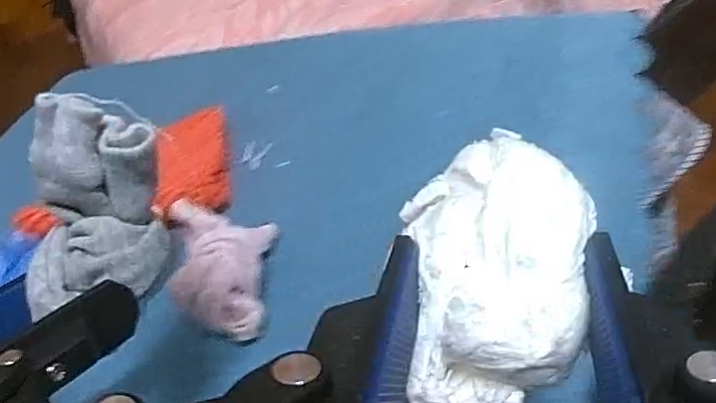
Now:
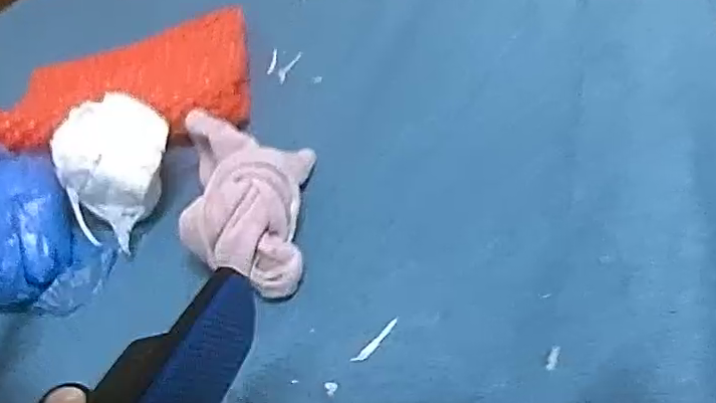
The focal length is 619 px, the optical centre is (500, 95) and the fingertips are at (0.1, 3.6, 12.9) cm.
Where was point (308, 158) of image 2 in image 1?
[271, 231]
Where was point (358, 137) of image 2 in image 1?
[319, 209]
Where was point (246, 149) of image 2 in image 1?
[218, 228]
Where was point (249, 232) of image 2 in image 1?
[218, 293]
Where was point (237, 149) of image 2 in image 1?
[210, 229]
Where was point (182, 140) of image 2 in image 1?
[172, 223]
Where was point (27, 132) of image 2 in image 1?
[53, 222]
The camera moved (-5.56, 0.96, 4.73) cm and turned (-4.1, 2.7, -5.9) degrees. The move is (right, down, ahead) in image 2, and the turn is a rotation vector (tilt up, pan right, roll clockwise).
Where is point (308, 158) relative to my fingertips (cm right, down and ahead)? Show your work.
In image 1: (271, 231)
Lens distortion: too large to triangulate
Depth by eye ≈ 24.3 cm
Right of the camera ≈ -7.8 cm
Down from the camera ≈ 2.6 cm
Offset = (right, down, depth) − fingertips = (-7.8, 2.6, 24.3) − (0.1, 3.6, 12.9) = (-7.9, -1.0, 11.4) cm
Between the fingers? no
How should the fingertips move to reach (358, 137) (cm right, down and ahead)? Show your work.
In image 1: (319, 209)
Lens distortion: too large to triangulate
Depth by eye ≈ 26.4 cm
Right of the camera = (x − centre x) × depth ÷ focal length = (358 − 500) × 26.4 ÷ 619 = -6.1 cm
Down from the camera = (y − centre y) × depth ÷ focal length = (137 − 95) × 26.4 ÷ 619 = 1.8 cm
Offset = (right, down, depth) − fingertips = (-6.1, 1.8, 26.4) − (0.1, 3.6, 12.9) = (-6.2, -1.8, 13.5) cm
Between the fingers? no
